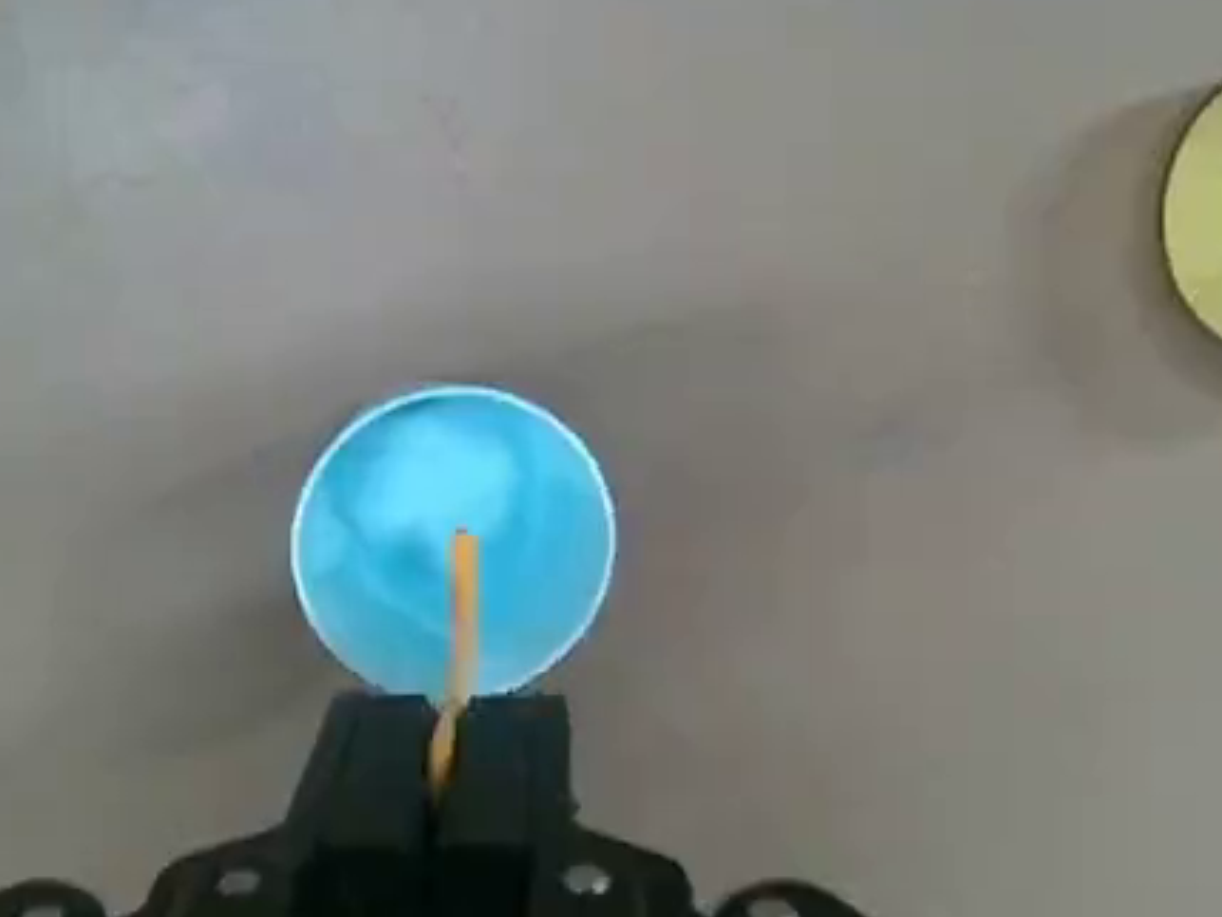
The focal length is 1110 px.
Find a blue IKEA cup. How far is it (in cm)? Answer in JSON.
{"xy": [445, 457], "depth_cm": 32.3}
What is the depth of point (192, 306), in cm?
31.7
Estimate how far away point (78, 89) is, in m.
0.303
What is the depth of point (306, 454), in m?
0.330
